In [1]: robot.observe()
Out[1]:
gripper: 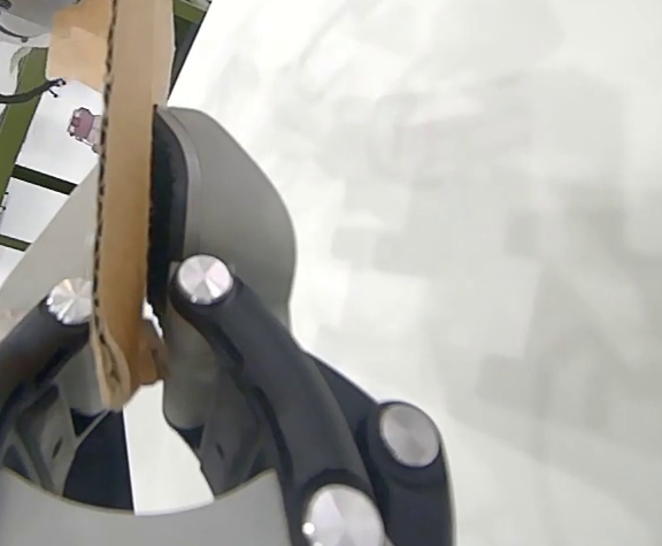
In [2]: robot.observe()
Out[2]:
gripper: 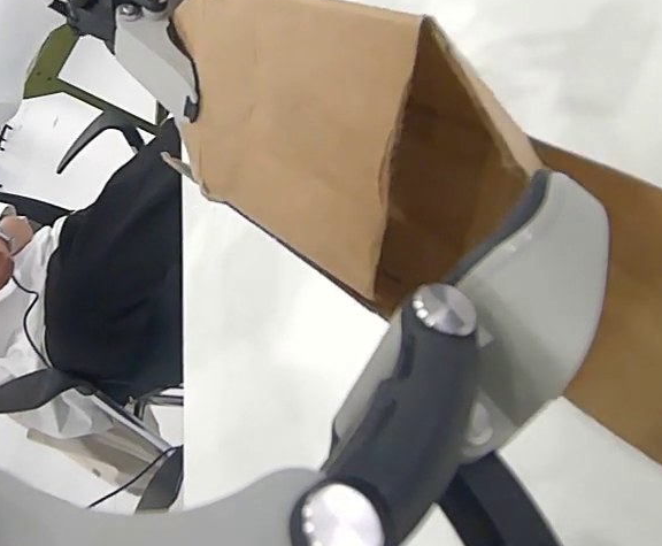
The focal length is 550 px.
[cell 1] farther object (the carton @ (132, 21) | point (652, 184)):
point (652, 184)
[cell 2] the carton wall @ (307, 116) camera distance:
15 cm
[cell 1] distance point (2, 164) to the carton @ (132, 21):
104 cm
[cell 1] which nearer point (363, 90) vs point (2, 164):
point (363, 90)
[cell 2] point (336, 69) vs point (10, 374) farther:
point (10, 374)
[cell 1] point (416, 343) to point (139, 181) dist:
22 cm
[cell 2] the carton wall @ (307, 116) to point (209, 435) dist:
37 cm
